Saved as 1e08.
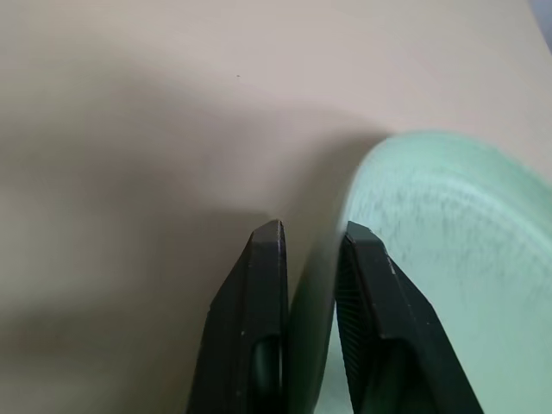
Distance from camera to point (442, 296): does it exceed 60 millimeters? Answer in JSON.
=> {"answer": true}
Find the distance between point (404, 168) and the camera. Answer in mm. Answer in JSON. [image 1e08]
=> {"answer_mm": 144}
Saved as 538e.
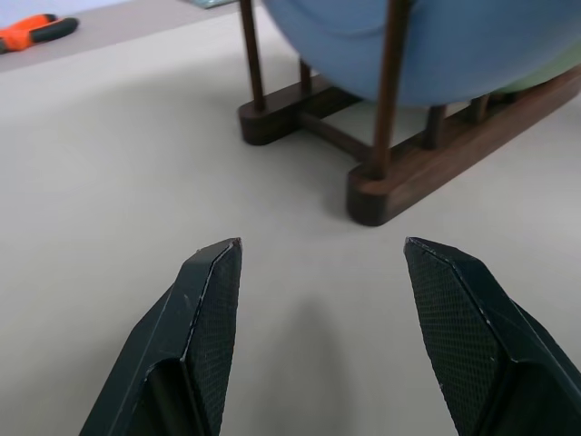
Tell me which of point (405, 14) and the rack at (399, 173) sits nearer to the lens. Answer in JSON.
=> {"answer": "point (405, 14)"}
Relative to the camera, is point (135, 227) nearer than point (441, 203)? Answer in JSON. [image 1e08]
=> {"answer": true}
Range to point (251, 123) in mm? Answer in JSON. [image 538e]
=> {"answer_mm": 213}
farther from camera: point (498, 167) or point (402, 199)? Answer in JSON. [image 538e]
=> {"answer": "point (498, 167)"}
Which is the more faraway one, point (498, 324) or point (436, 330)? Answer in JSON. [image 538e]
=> {"answer": "point (436, 330)"}
